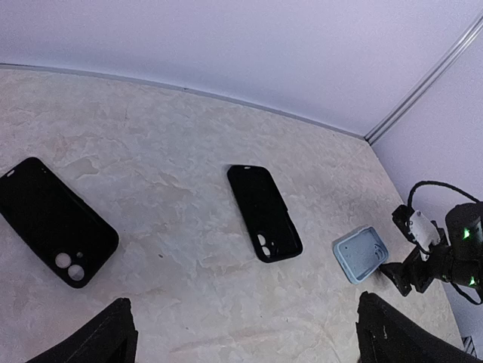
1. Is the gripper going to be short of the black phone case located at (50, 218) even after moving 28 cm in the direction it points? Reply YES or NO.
NO
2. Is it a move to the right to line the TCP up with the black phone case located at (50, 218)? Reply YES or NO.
NO
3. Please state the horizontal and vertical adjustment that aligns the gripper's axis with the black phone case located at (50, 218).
19.6 cm to the left and 4.4 cm down
